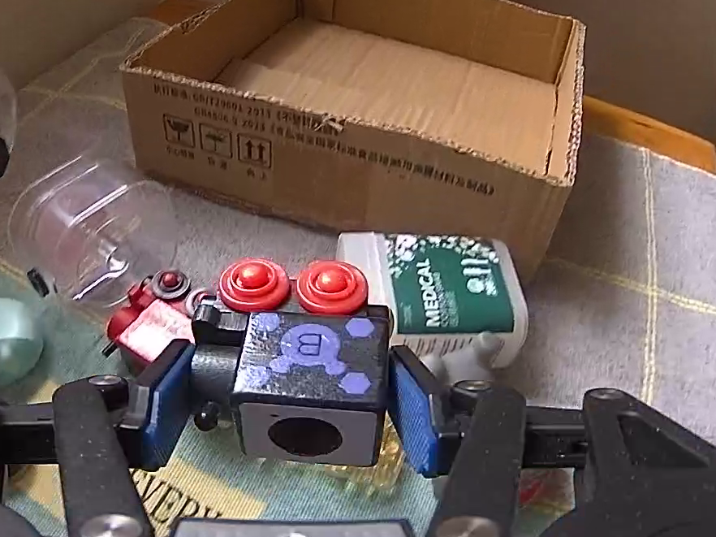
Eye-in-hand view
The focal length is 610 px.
- In terms of width, is the black-and-purple toy cube @ (x=309, y=397) smaller than 6 centimeters? Reply YES or NO.
- YES.
- To get to the black-and-purple toy cube @ (x=309, y=397), does the cardboard box @ (x=336, y=97) need to travel up or down in the frame?
- Down.
- hey, quick one: if someone slid the black-and-purple toy cube @ (x=309, y=397) over to the cardboard box @ (x=336, y=97), would it be getting closer to the camera or farther from it?
- Farther.
